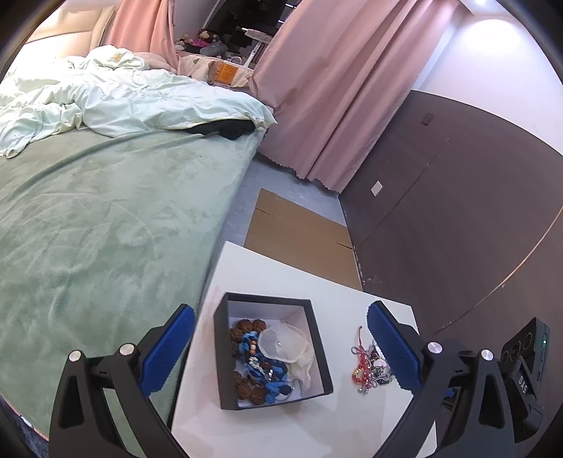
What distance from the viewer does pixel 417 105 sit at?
1093mm

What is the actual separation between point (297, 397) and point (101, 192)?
0.433 m

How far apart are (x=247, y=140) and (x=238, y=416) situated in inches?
29.55

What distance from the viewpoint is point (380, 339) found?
91mm

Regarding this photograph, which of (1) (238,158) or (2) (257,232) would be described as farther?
(2) (257,232)

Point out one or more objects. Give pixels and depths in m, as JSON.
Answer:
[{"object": "sheer pouch", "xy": [282, 345], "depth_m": 0.230}, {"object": "black box", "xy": [222, 352], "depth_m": 0.181}, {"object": "green-covered bed", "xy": [106, 211], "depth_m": 0.254}]

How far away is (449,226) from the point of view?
0.725 meters

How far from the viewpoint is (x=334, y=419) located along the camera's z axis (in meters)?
0.205

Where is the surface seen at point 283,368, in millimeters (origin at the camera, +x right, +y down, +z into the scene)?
(2, 136, 203)

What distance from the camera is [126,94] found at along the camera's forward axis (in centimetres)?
44.4

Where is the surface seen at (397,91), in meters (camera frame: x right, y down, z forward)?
(0.848, -1.097, 1.138)

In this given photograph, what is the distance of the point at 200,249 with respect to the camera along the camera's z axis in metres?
0.311

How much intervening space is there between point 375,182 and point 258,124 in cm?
101.5

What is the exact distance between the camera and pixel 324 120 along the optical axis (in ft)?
4.495

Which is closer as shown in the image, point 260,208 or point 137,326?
point 137,326

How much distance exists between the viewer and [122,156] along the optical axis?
35.2cm

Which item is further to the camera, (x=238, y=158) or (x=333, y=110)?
(x=333, y=110)

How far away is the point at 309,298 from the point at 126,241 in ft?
0.958
